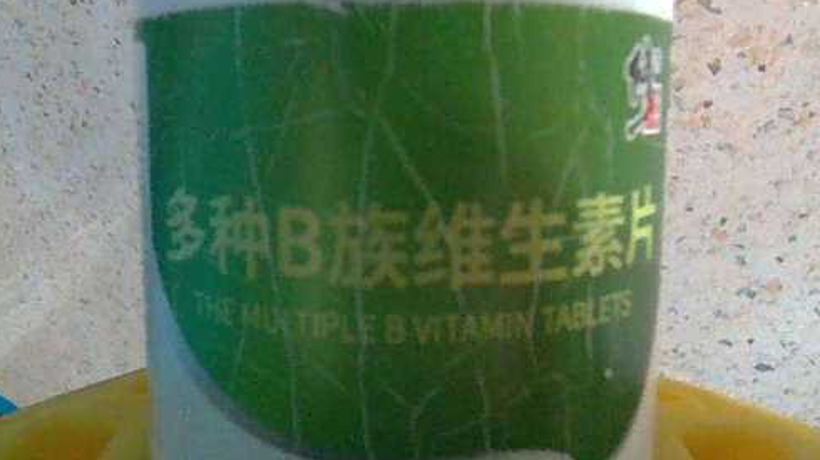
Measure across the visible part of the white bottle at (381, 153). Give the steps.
True size ≈ 4.3 cm
Endpoints: (148, 153), (665, 153)
Size in pixels = 665 - 148 = 517 px
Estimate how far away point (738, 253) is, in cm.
15.7
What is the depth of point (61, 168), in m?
0.269
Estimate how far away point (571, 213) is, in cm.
5.0
